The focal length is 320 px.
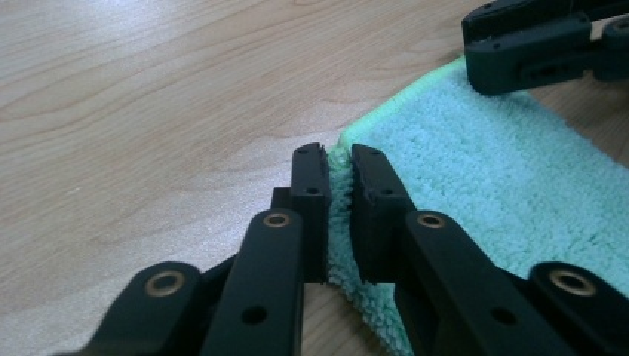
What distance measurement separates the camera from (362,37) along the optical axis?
150 mm

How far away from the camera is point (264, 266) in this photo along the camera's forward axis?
0.060m

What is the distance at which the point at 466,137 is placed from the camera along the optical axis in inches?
4.70

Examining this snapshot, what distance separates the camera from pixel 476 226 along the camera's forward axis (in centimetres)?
10.1

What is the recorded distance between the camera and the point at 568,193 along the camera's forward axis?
0.371 feet

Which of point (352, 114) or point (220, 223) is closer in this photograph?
point (220, 223)

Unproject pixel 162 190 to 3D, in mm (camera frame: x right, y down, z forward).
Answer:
(-48, 4, 103)

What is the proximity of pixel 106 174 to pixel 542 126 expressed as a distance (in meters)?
0.167

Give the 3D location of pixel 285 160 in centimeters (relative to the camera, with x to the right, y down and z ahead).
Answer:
(-1.0, -0.6, 11.6)

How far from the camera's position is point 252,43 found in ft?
0.445

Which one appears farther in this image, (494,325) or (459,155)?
(459,155)

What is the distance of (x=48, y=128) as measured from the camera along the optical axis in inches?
4.09

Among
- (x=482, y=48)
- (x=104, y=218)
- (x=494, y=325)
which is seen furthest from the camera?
(x=482, y=48)

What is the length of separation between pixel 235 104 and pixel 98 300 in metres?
0.076

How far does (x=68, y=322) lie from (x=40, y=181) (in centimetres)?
4.3

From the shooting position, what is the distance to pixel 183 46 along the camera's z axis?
128 millimetres

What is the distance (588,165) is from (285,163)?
0.385 feet

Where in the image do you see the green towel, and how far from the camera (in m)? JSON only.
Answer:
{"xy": [481, 169], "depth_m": 0.112}
